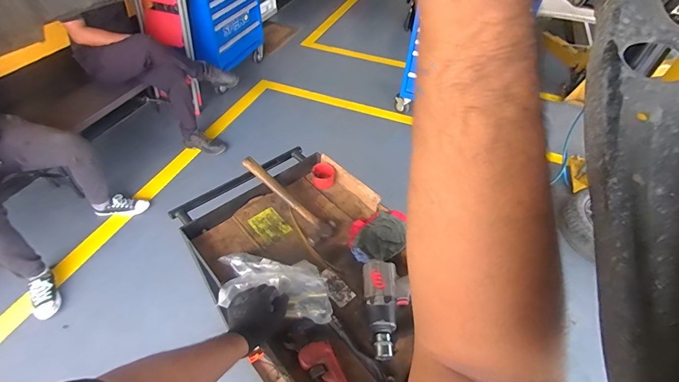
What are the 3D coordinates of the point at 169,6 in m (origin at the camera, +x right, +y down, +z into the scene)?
(-1.138, -1.231, 2.308)

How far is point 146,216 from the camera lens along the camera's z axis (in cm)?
208.6

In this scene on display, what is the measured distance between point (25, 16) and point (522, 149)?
0.675ft

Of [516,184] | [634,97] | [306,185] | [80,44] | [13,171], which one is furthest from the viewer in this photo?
[80,44]

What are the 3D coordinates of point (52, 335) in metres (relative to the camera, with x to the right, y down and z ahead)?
(-1.380, 0.693, 1.660)

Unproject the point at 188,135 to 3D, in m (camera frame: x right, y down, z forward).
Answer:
(-1.043, -0.382, 2.393)

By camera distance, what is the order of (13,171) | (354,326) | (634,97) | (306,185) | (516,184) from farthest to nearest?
(13,171)
(306,185)
(354,326)
(634,97)
(516,184)

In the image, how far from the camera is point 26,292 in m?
1.787

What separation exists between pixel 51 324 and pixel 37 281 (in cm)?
24.2

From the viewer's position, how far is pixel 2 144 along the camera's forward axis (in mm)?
1579

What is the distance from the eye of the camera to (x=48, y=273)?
5.802ft

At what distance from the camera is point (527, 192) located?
6.67 inches

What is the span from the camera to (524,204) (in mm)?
170

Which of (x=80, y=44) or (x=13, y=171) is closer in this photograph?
(x=13, y=171)

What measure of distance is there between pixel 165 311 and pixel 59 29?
160.8 centimetres

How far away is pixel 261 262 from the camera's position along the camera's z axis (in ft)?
2.754

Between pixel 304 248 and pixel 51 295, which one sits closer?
pixel 304 248

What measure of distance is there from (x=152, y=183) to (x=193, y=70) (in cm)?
78.9

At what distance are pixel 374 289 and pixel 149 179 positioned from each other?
2100 millimetres

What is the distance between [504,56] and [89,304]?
86.18 inches

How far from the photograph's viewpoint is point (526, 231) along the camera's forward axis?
6.82 inches

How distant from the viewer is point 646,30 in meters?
0.246

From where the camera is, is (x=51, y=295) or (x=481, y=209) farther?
(x=51, y=295)
